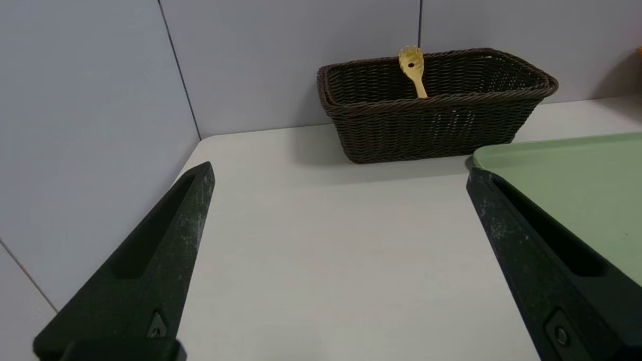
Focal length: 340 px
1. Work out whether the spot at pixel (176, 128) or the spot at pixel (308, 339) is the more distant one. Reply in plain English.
Comparing how far the spot at pixel (176, 128) and the spot at pixel (308, 339) are from the camera, the farther is the spot at pixel (176, 128).
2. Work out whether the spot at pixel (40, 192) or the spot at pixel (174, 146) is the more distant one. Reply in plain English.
Comparing how far the spot at pixel (40, 192) and the spot at pixel (174, 146) are from the camera, the farther is the spot at pixel (174, 146).
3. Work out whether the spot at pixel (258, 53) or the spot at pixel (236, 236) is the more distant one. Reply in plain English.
Comparing how far the spot at pixel (258, 53) and the spot at pixel (236, 236) are from the camera, the farther is the spot at pixel (258, 53).
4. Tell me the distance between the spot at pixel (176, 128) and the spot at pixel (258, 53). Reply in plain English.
distance from the spot at pixel (176, 128) to the spot at pixel (258, 53) is roughly 7 inches
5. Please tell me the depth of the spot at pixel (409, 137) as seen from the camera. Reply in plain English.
From the viewpoint of this photo, the spot at pixel (409, 137) is 18 inches away.
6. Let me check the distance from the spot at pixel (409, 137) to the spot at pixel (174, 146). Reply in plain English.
The real-world distance between the spot at pixel (409, 137) and the spot at pixel (174, 146) is approximately 14 inches.
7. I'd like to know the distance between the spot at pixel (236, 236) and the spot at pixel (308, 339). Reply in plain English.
The actual distance between the spot at pixel (236, 236) and the spot at pixel (308, 339) is close to 6 inches.
